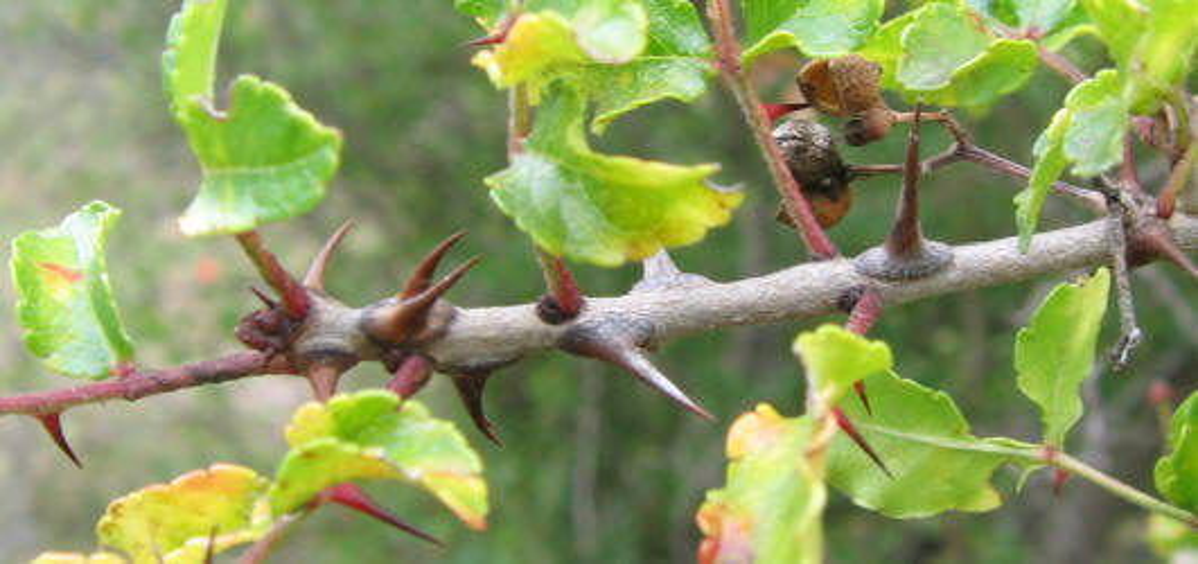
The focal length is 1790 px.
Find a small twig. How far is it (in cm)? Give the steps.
Position in the image: (989, 163)
Edge pixels: (853, 165), (1102, 197)
Apparent size = sqrt((1102 - 853)^2 + (197 - 165)^2) = 251 px
True size ≈ 1.5 cm
Distance = focal length * true size / apparent size = 1790 * 1.5 / 251 = 10.7 cm
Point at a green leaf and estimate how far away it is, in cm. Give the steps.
Position in the image: (603, 192)
Edge pixels: (490, 177), (725, 222)
Apparent size = sqrt((725 - 490)^2 + (222 - 177)^2) = 239 px
True size ≈ 1.2 cm
Distance = focal length * true size / apparent size = 1790 * 1.2 / 239 = 9.0 cm
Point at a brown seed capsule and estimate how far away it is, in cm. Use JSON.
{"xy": [815, 170], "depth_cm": 10.7}
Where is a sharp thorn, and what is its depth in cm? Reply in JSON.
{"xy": [373, 510], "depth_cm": 8.7}
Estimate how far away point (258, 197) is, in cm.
8.5
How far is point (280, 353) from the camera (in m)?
0.094
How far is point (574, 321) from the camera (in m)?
0.096
